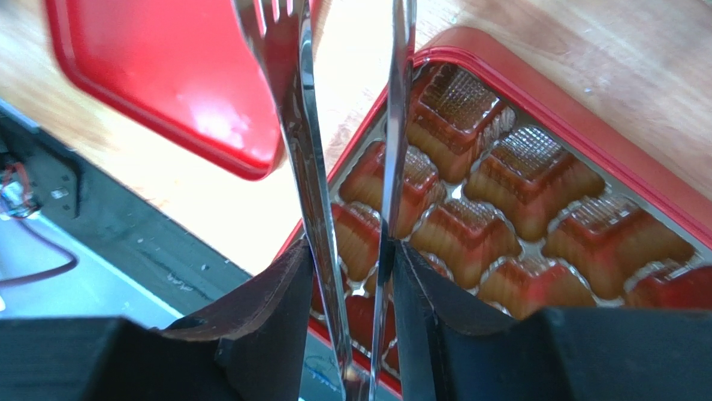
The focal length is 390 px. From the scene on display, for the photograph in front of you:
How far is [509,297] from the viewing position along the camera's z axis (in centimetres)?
19.8

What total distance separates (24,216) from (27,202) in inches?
1.39

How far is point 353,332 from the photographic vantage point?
0.806 feet

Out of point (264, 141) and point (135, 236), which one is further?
point (135, 236)

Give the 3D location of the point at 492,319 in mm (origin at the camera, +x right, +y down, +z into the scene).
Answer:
(25, 22, 70)

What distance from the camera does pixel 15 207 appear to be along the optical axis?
409 millimetres

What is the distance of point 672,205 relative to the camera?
5.51 inches

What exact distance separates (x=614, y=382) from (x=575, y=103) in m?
0.171

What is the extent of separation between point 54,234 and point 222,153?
288 millimetres

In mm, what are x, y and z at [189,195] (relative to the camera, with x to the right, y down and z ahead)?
(-135, -4, 312)

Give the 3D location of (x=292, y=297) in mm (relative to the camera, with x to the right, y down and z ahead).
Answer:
(-16, 24, 94)

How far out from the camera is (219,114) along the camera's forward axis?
0.849 ft

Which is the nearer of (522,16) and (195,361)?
(195,361)

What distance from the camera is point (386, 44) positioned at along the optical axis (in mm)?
198

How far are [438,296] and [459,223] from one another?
0.108 meters

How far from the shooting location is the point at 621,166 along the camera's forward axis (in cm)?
13.9

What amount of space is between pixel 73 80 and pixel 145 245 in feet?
0.516

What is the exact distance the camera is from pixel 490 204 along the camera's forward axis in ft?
0.578

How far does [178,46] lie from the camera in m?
0.243

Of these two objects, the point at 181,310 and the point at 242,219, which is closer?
the point at 242,219

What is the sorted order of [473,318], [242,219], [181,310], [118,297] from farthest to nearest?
[118,297], [181,310], [242,219], [473,318]

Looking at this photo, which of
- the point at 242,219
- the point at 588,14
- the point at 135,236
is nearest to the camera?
the point at 588,14

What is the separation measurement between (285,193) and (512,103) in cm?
17.4
